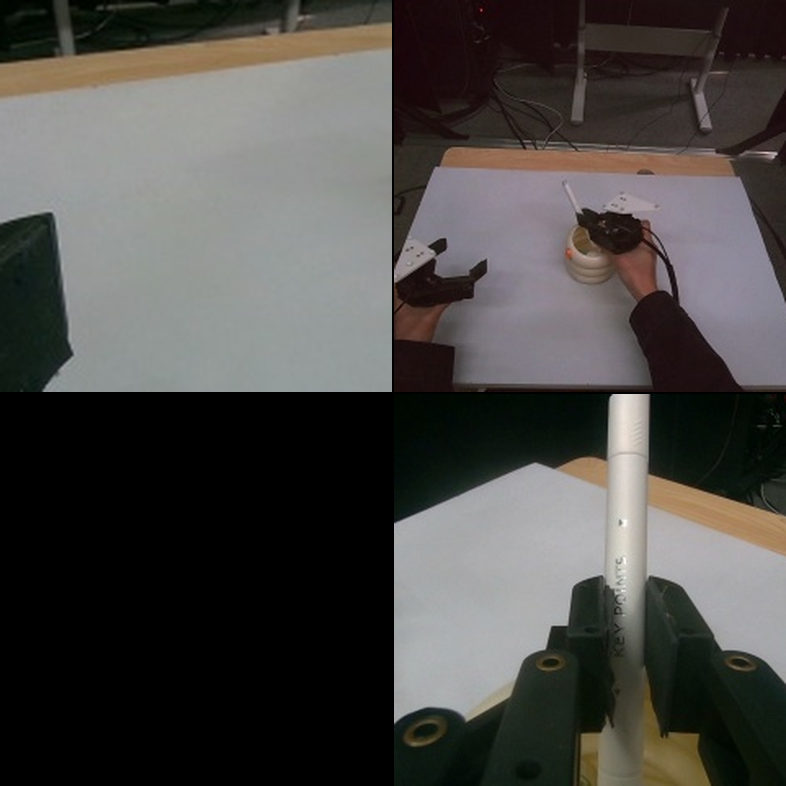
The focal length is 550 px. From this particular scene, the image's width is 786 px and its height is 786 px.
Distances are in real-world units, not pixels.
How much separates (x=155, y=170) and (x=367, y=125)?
0.494 ft

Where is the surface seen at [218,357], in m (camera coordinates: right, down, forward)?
(0.010, 0.065, 0.220)

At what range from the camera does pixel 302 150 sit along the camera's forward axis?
1.112 ft

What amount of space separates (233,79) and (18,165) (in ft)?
0.555

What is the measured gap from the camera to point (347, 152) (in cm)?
33.6

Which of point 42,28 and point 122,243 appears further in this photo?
point 42,28

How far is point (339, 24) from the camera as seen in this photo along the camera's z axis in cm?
218.5

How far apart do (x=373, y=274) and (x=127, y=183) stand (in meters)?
0.141

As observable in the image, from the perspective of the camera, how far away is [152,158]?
33.1 centimetres

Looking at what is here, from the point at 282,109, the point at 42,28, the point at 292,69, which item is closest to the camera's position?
the point at 282,109

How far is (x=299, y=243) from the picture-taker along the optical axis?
10.68 inches

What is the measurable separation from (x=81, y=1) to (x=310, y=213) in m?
1.923

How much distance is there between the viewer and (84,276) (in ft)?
0.838

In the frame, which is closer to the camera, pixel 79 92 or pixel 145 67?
pixel 79 92

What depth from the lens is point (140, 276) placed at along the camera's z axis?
0.836 ft

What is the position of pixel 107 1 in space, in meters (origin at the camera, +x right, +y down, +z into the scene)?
(-0.309, -0.701, 2.064)

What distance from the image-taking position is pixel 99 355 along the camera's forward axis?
0.729 feet

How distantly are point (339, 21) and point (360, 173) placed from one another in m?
2.083

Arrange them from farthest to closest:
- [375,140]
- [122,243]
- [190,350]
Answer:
1. [375,140]
2. [122,243]
3. [190,350]

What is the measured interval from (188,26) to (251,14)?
0.301 metres

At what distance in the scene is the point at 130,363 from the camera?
21.9 centimetres

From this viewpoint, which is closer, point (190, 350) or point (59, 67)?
point (190, 350)

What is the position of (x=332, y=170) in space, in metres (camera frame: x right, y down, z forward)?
(0.082, -0.015, 0.321)
